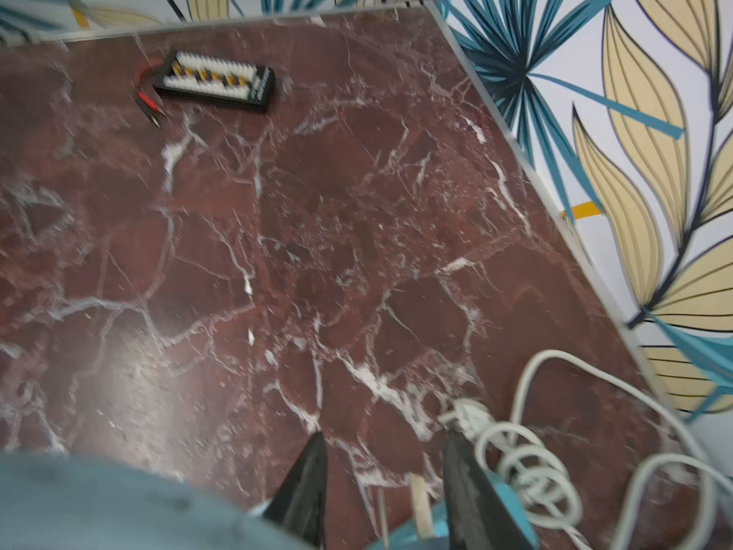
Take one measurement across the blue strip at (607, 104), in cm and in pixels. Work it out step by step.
Physical size: about 20.7 cm
Opposite edges: (531, 73), (681, 135)
Size in pixels = sqrt((681 - 531)^2 + (135 - 73)^2) = 162 px
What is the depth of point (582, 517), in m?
0.297
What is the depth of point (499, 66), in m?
0.496
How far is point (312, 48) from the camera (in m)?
0.490
